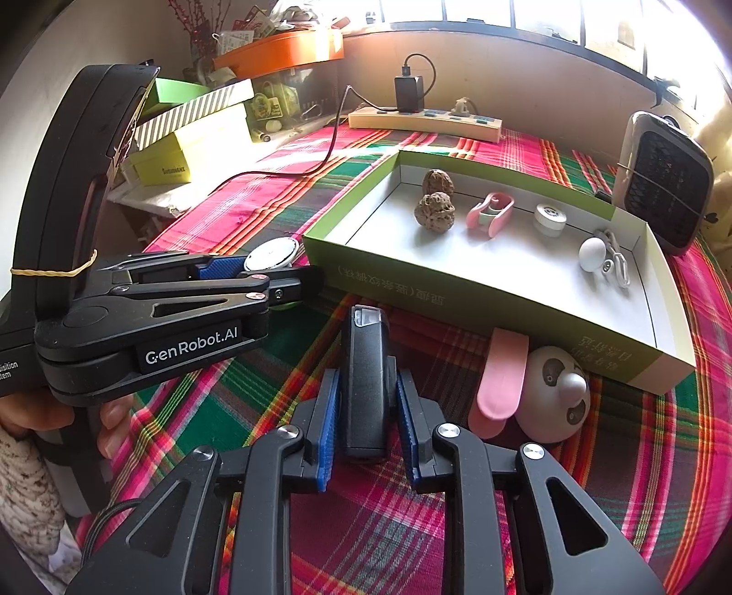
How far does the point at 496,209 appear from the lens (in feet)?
0.635

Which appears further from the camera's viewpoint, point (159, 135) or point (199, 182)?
point (199, 182)

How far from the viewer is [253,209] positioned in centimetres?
25.1

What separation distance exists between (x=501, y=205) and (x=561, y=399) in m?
0.156

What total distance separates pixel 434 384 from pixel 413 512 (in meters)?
0.060

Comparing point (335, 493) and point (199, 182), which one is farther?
point (199, 182)

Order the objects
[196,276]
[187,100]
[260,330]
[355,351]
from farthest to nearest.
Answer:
[187,100] > [196,276] > [355,351] > [260,330]

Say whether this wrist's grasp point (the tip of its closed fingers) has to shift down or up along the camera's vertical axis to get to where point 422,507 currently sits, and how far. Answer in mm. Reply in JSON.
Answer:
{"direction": "down", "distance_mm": 44}

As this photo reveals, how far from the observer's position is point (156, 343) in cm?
6.3

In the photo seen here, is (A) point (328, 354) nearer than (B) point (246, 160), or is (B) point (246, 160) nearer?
(A) point (328, 354)

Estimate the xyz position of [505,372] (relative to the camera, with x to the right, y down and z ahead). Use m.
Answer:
(0.057, 0.026, 0.102)

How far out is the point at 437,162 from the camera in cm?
21.5

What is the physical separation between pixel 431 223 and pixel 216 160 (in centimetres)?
39.8

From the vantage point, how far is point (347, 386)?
0.342 ft

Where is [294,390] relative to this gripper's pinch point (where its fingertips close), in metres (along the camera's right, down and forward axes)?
(-0.035, 0.004, 0.003)

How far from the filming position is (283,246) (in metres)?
0.154

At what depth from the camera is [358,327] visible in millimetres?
120

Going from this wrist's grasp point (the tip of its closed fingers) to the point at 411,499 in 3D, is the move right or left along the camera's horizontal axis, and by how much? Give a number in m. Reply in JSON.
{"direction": "right", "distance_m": 0.018}

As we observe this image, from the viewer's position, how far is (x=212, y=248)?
0.727 ft

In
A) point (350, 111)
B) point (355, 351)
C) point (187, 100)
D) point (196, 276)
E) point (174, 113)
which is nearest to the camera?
point (355, 351)

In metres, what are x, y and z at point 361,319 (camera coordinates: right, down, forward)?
(-0.001, 0.005, 0.123)

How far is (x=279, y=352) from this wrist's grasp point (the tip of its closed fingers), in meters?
0.052

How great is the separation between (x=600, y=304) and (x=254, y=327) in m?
0.200

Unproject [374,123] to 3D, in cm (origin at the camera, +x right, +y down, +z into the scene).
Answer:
(1.8, -30.5, 39.7)

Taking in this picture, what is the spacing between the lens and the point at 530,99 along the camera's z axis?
13.81 inches

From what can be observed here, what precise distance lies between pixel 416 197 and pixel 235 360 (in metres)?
0.190

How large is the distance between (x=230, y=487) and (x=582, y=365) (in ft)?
0.531
